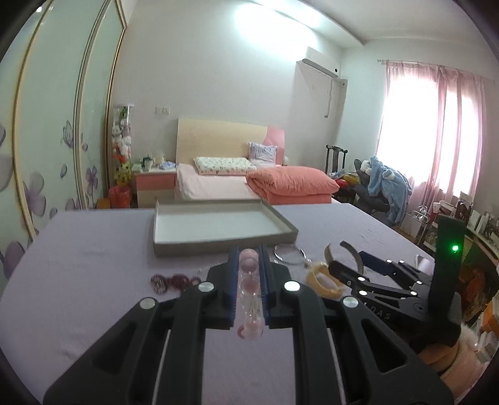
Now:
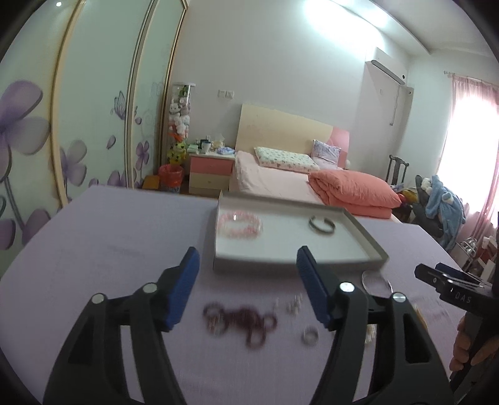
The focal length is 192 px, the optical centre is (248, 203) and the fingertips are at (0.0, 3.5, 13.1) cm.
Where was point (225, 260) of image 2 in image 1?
[162, 245]
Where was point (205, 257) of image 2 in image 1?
[149, 247]
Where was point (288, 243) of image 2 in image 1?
[212, 229]
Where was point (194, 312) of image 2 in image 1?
[144, 282]
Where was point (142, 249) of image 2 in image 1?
[106, 249]
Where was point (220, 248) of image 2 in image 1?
[159, 238]
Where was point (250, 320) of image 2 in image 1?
[181, 282]
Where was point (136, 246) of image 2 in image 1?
[100, 247]
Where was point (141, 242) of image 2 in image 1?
[104, 245]
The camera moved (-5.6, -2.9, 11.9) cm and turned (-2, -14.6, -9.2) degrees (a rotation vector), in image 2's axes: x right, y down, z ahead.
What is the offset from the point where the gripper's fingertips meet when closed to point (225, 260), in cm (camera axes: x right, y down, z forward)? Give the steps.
Same point in image 1: (162, 245)
Lens distortion: small
Corrected for the turn = (162, 245) rotated by (2, 14.6, 9.2) degrees = (211, 226)
Parallax in y = 226 - 260 = -34 px
Pixels from centre = 226 - 203 = 23 px
Depth = (focal length * move down - pixels from centre * move ahead) / parallax = (192 * (-2.9) - 23 * 11.9) / (-34) = (-556.8 - 273.7) / (-34) = -830.5 / (-34) = 24.4 cm
Right of the camera ~ -3.1 cm
Down from the camera ~ 7.5 cm
From the fingertips = (right, down, depth) - fingertips = (-3.1, 7.5, 24.4) - (0.0, 3.5, 13.1) = (-3.1, 4.0, 11.3) cm
If I closed now, would that point be between the fingertips? no
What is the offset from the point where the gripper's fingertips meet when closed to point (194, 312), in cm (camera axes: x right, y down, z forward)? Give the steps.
Same point in image 1: (144, 282)
Lens distortion: too large to triangulate
Estimated depth ~ 19.1 cm
Right of the camera ~ -6.3 cm
Down from the camera ~ 12.7 cm
From the fingertips = (right, down, depth) - fingertips = (-6.3, 12.7, 19.1) - (0.0, 3.5, 13.1) = (-6.3, 9.2, 6.0) cm
If I closed now, would that point be between the fingertips? no
